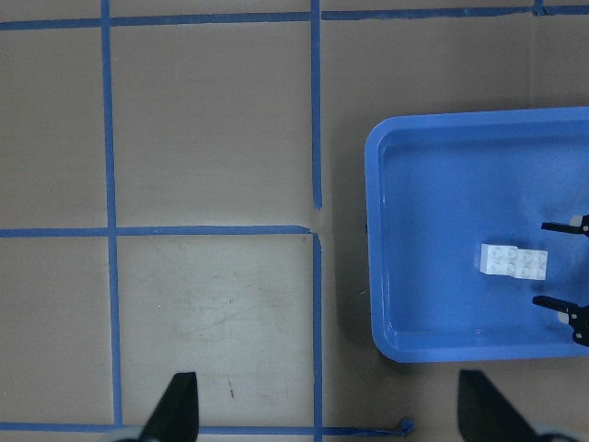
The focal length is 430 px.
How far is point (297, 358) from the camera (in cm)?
50.3
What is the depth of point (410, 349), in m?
0.468
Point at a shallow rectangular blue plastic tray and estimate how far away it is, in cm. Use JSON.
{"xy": [456, 181], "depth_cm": 48.2}
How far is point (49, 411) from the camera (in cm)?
51.9
